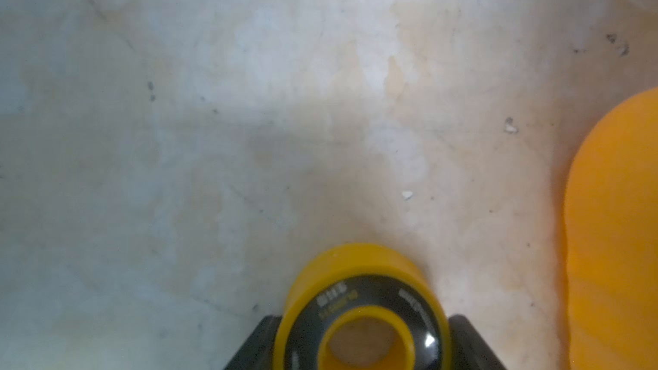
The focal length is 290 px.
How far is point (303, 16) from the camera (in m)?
0.10
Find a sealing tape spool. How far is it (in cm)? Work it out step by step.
Location: (361, 284)
Opposite edges: (277, 333), (449, 333)
Size in pixels = 449 - 277 = 172 px
Actual size ≈ 4.7 cm
Depth = focal length × actual size / size in pixels = 290 × 4.7 / 172 = 7.9 cm
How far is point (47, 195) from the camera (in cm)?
9.3
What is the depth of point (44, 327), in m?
0.09
